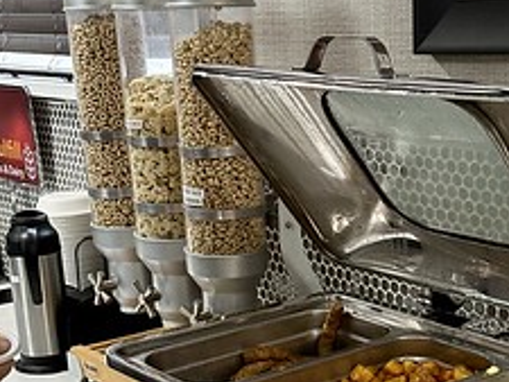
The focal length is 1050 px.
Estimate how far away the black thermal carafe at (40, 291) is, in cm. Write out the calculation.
Edge pixels: (28, 209), (46, 373)
Actual size ≈ 29.9 cm
Apparent size = √((46 − 28)² + (373 − 209)²) = 165 px
Distance = focal length × actual size / apparent size = 1050 × 29.9 / 165 = 190.3 cm
